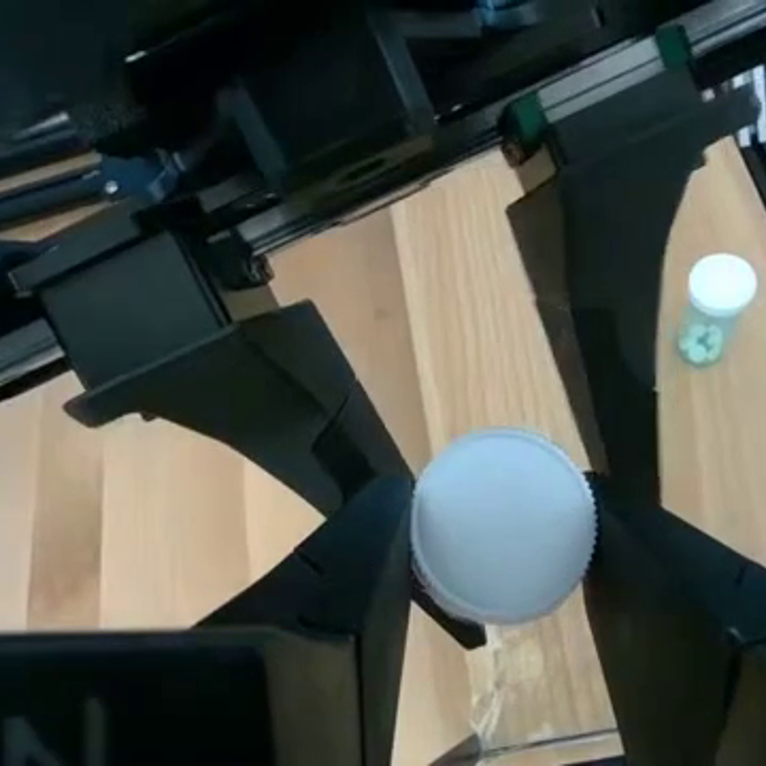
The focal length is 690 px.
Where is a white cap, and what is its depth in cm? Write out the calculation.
Position in the image: (496, 528)
Endpoints: (497, 431), (509, 624)
Apparent span = sqrt((509 - 497)^2 + (624 - 431)^2) = 193 px
Real span: about 2.7 cm
Distance from the camera = focal length * real span / apparent span = 690 * 2.7 / 193 = 9.7 cm
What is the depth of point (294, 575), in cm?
7.1
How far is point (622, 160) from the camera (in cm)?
9.8
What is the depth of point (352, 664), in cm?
6.3
